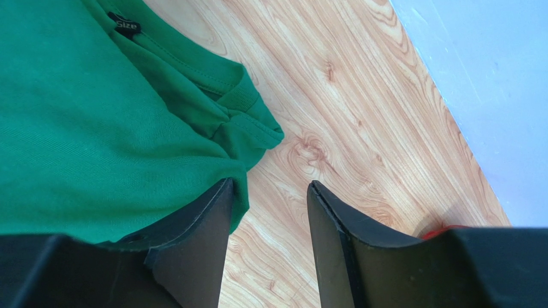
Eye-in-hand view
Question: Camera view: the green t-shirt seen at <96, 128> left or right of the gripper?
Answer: Left, judging by the image.

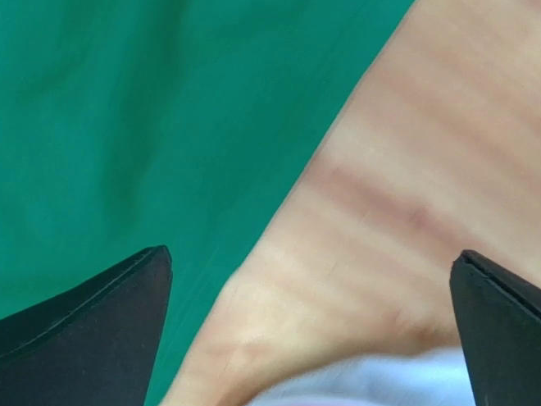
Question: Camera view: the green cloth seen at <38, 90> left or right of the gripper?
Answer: Left, judging by the image.

